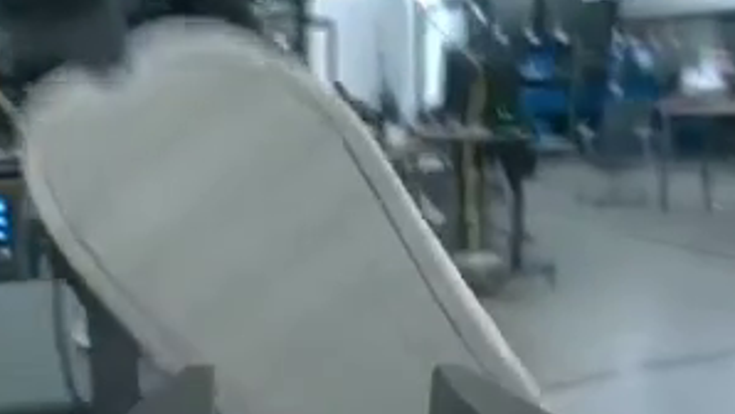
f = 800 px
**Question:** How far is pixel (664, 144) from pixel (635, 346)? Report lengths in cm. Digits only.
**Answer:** 211.0

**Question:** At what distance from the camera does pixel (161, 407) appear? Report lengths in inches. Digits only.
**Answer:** 3.4

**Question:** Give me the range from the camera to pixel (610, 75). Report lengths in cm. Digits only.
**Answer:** 547.2

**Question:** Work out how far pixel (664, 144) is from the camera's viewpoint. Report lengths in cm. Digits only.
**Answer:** 556.4

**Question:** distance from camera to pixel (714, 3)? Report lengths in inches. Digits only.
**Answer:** 207.1

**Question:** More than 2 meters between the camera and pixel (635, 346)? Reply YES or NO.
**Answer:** YES

